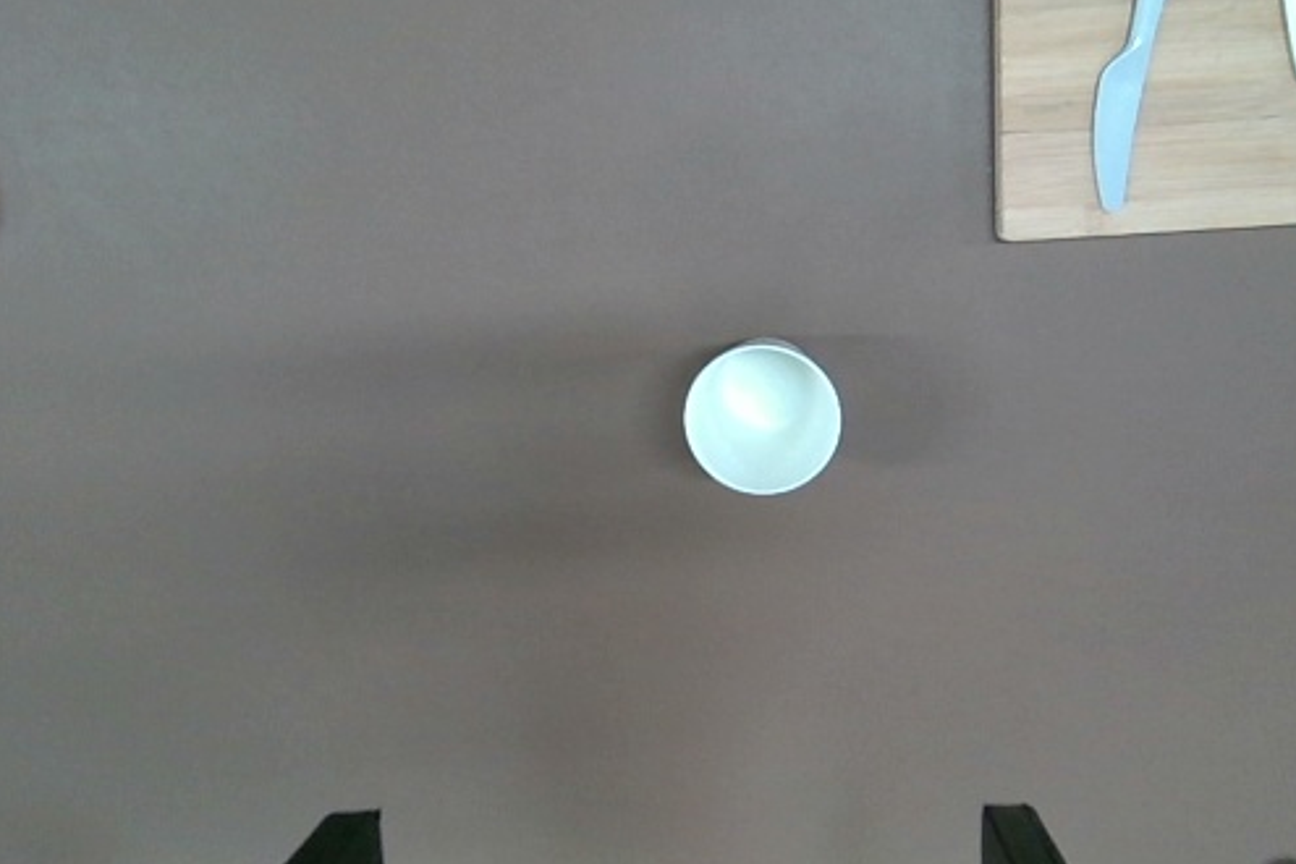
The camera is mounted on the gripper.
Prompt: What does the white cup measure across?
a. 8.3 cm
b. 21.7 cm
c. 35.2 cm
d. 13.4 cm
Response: a

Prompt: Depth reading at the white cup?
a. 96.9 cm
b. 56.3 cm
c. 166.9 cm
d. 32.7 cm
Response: b

